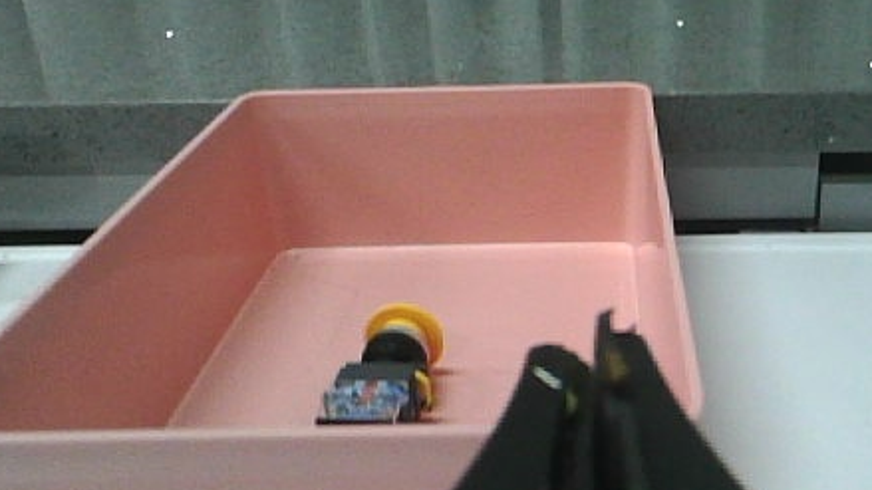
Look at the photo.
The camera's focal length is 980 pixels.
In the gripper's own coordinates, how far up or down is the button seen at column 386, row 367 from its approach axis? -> Down: 16.9 centimetres.
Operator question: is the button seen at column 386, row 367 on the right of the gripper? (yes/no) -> No.
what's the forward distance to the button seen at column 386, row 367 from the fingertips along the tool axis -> 26.8 centimetres.
